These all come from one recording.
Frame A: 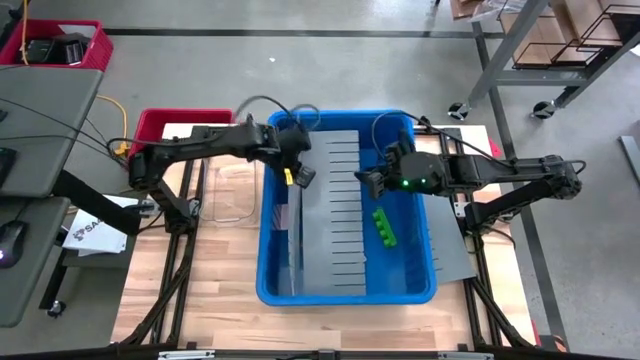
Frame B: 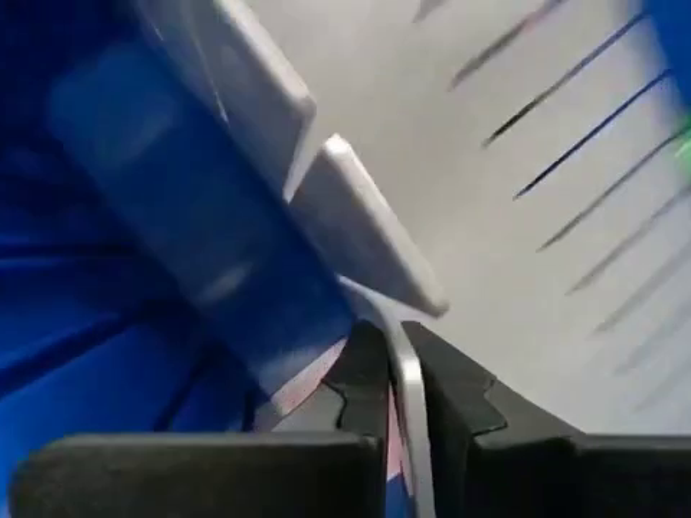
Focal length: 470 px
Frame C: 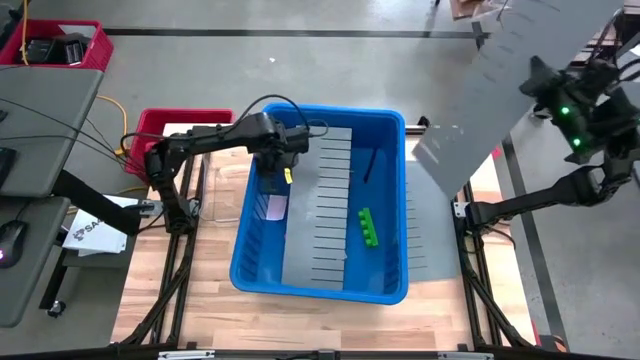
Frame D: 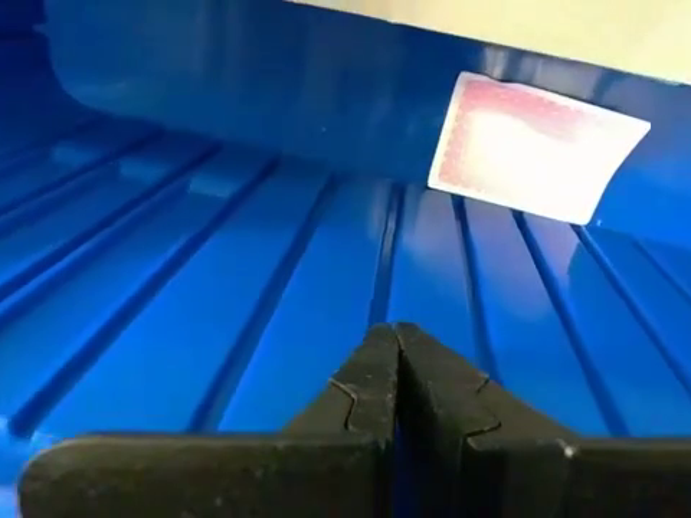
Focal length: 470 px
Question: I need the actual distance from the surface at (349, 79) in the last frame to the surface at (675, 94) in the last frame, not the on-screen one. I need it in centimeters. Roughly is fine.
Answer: approximately 15 centimetres

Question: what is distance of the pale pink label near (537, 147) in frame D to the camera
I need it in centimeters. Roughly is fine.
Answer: approximately 22 centimetres

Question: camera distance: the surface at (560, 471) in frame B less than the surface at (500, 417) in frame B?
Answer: yep

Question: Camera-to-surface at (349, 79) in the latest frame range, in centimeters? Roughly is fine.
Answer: approximately 22 centimetres

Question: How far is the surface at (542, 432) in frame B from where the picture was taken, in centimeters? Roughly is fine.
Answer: approximately 6 centimetres

